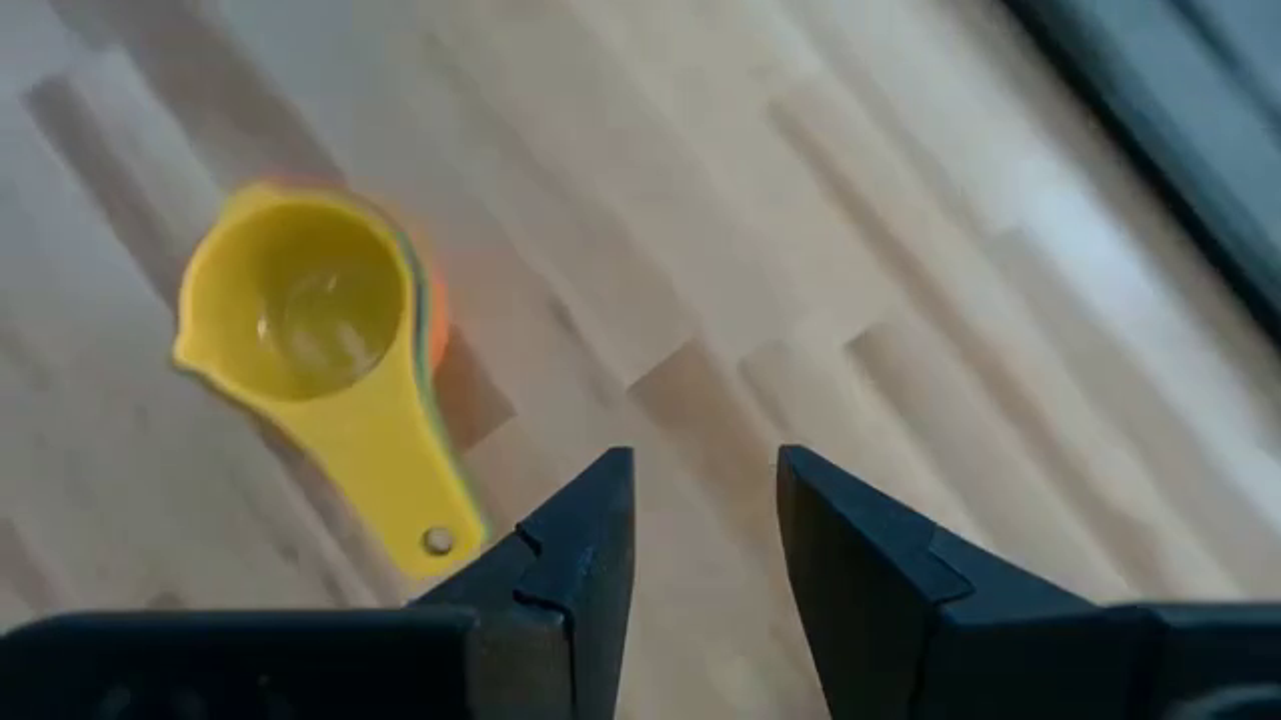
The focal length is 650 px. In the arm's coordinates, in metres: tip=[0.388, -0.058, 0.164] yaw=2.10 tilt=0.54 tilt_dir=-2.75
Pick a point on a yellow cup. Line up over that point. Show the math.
Yellow cup: at (305, 313)
Spot straight below the gripper: (643, 476)
Offset right in the image ≈ -0.131 m
Offset up in the image ≈ 0.059 m
Image right, in the arm's axes = (cos(yaw), sin(yaw)) = (cos(2.10), sin(2.10)) = (-0.505, 0.863)
Image up, in the arm's axes = (-sin(yaw), cos(yaw)) = (-0.863, -0.505)
Move = offset right * image right + offset up * image up = -0.131 * (-0.505, 0.863) + 0.059 * (-0.863, -0.505) = (0.015, -0.143) m
New position = tip + move = (0.388, -0.058) + (0.015, -0.143) = (0.403, -0.201) m
Distance to move = sqrt(0.015^2 + (-0.143)^2) = 0.144 m
Lined up before the move (within 0.02 m)? 0.144 >= 0.02, so no
